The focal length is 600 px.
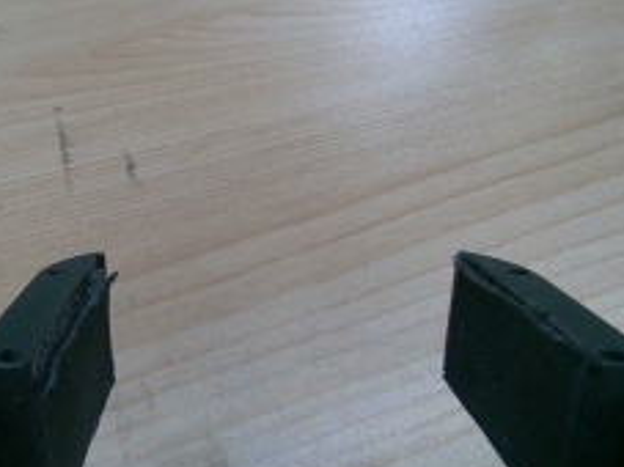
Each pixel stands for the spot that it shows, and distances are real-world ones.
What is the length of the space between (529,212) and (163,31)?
0.502 ft

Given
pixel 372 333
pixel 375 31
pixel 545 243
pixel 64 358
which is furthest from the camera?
pixel 375 31

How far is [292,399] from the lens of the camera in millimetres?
156

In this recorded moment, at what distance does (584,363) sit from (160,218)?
13.9 centimetres

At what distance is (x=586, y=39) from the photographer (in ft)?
0.803

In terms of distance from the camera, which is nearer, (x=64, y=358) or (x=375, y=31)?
(x=64, y=358)

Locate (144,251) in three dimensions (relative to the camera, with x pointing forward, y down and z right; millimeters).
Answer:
(179, 5, -52)

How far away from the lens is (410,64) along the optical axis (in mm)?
233

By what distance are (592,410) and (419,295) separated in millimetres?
102

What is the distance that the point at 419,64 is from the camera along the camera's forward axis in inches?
9.19

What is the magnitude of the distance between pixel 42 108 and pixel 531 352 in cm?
19.2

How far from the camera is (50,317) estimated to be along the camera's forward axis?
7.5cm

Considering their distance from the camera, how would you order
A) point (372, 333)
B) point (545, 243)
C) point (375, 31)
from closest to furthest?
point (372, 333)
point (545, 243)
point (375, 31)

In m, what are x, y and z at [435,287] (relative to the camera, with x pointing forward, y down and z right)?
(0.178, 0.016, 0.035)

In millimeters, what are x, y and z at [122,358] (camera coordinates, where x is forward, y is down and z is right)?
(158, 35, -52)

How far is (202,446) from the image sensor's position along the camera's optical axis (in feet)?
0.481

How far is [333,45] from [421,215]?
85 millimetres

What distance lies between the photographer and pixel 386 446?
151mm

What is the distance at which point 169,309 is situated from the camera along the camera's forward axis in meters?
0.168

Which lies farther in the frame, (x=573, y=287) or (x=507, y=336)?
(x=573, y=287)

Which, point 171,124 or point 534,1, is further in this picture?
point 534,1

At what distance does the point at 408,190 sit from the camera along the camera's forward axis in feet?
0.650

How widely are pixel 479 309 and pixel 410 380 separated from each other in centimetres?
7.1
